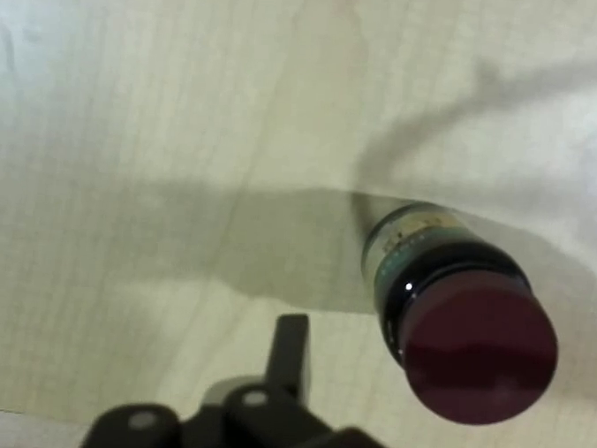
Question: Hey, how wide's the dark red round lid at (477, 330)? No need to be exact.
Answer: Approximately 4 cm

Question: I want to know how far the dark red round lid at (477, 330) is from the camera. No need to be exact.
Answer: Approximately 17 cm

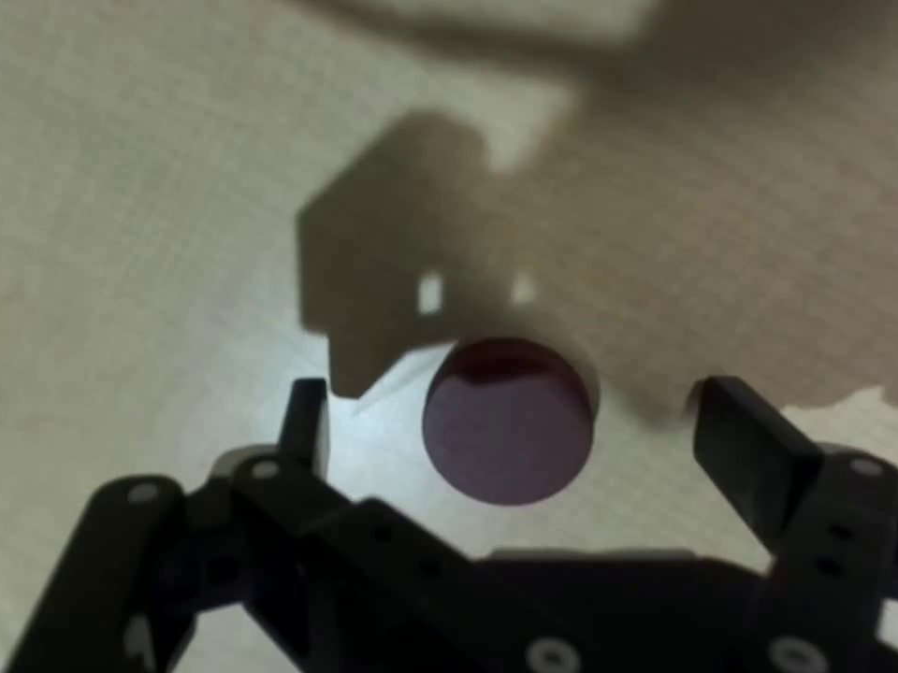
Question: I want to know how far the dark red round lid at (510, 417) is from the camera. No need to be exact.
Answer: Approximately 16 cm

